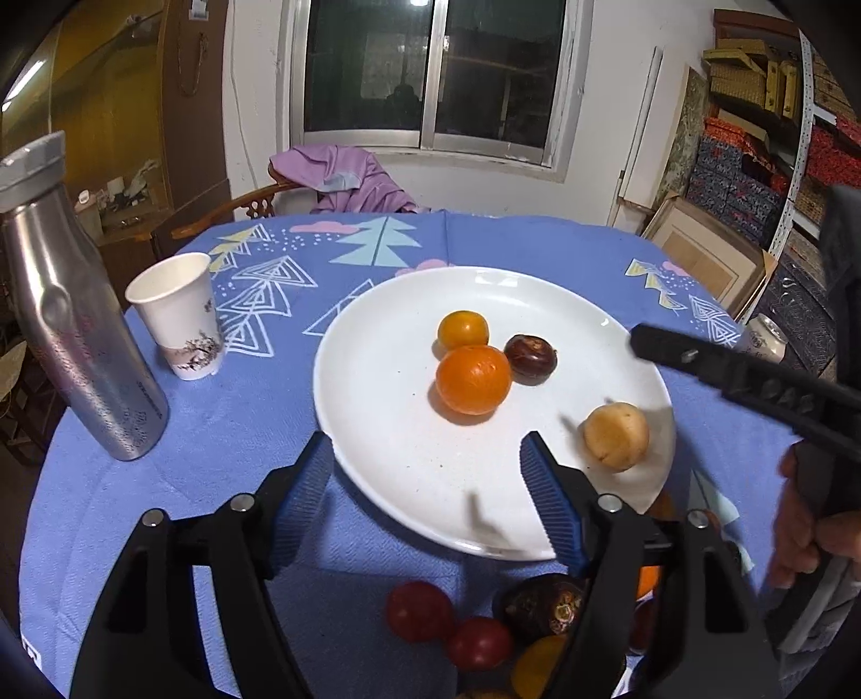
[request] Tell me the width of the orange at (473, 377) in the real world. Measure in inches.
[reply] Around 2 in
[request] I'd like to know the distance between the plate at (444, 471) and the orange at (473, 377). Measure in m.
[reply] Around 0.06 m
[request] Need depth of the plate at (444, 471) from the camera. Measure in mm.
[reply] Around 182 mm
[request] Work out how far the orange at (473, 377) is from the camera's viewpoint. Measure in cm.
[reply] Around 18 cm
